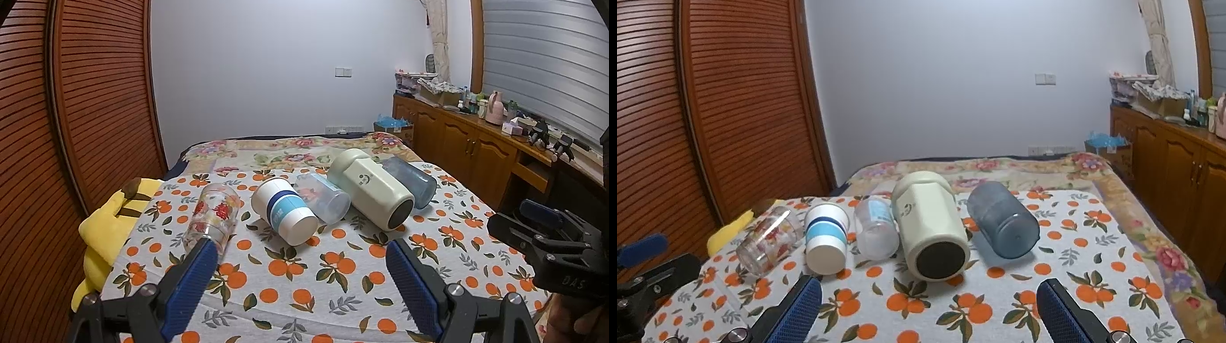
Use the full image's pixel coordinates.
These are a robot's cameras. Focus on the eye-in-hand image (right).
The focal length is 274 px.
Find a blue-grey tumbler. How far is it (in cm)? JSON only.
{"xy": [1003, 220], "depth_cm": 30.3}
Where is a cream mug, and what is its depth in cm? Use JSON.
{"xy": [932, 231], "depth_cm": 27.3}
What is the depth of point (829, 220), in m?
0.344
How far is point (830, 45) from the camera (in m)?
2.017
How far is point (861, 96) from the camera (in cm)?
220.1
